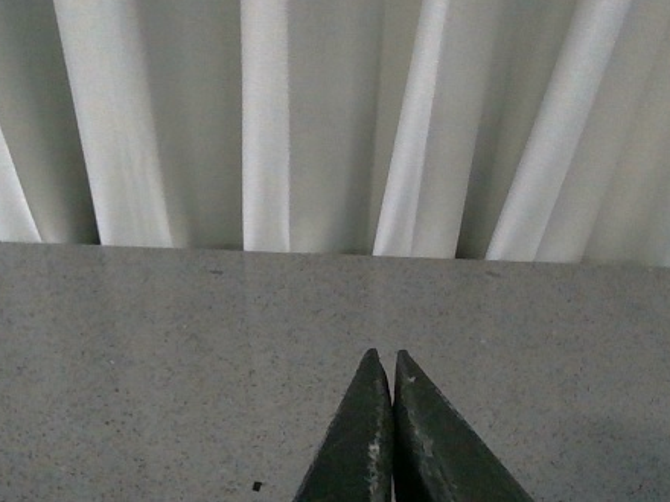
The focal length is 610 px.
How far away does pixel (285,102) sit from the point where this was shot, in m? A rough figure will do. About 0.53 m.
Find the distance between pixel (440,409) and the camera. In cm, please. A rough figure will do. About 8 cm.
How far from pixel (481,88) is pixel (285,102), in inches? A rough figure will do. About 7 in.
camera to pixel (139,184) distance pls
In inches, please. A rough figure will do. About 23 in.
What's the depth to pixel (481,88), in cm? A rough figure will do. About 53 cm.
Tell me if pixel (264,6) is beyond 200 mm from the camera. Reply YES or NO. YES.
